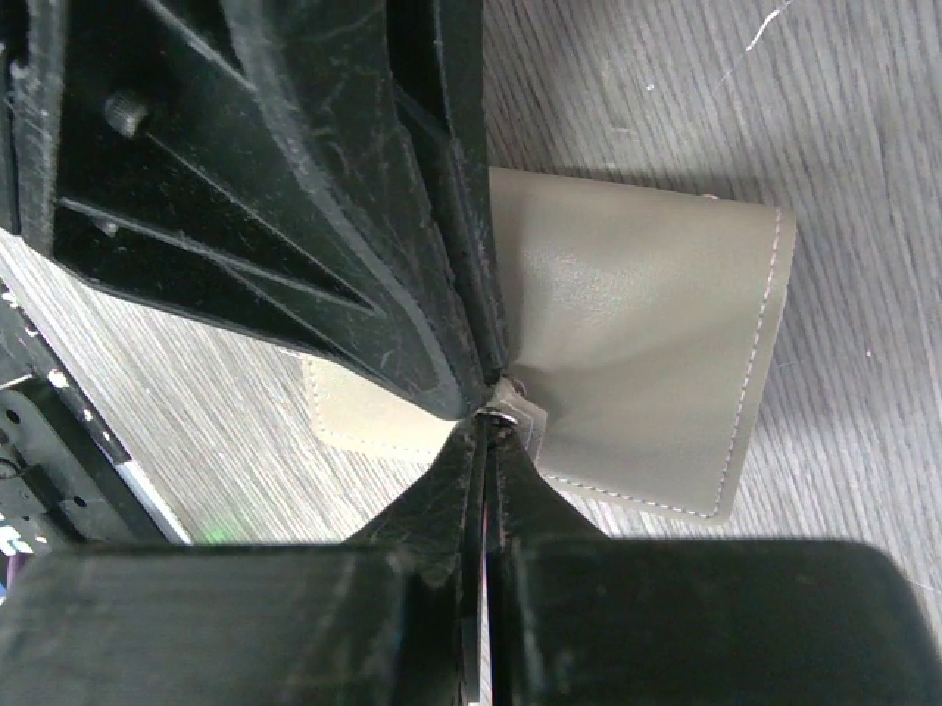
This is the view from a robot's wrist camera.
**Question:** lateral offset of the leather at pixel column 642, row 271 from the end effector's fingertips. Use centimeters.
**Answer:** 3.0 cm right

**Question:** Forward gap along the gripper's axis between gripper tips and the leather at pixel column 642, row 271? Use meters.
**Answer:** 0.009 m

